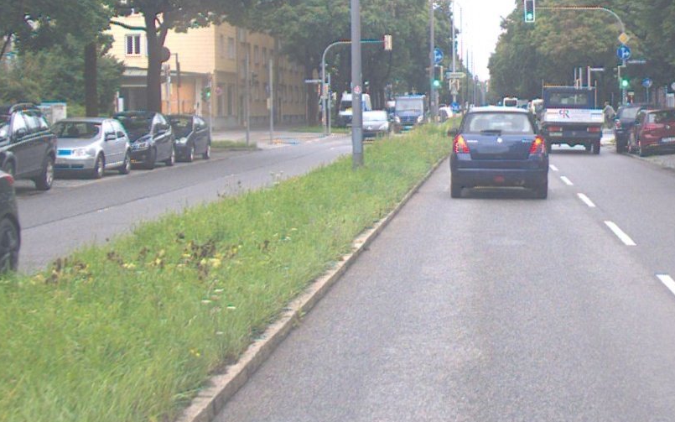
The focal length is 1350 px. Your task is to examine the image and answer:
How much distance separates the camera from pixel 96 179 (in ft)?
113

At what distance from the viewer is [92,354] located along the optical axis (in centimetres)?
641

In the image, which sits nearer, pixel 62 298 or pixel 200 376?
pixel 200 376

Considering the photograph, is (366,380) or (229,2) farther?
(229,2)

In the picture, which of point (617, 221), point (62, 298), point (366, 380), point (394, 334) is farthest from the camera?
point (617, 221)

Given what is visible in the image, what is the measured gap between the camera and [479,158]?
22050 mm

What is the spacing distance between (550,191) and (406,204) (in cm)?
513

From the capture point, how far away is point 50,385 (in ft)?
18.1

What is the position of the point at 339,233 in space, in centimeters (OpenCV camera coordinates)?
(3, 20, 1310)

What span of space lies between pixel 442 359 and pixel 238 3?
40.4m

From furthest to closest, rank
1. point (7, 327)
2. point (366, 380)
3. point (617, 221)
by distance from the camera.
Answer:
point (617, 221), point (366, 380), point (7, 327)

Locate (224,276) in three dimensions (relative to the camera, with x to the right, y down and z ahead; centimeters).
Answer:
(-74, 41, 919)

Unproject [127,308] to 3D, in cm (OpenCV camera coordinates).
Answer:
(-117, 52, 794)

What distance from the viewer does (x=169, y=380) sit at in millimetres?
6288

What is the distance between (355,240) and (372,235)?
1.41m

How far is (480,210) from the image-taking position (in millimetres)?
20244

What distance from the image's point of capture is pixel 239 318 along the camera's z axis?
26.0ft

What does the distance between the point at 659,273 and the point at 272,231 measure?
3.66m

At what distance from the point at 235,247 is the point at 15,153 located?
112 inches

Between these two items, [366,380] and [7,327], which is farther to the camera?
[366,380]

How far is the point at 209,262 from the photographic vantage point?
9903 millimetres

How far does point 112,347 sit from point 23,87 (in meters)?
56.2

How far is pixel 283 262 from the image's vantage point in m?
10.7
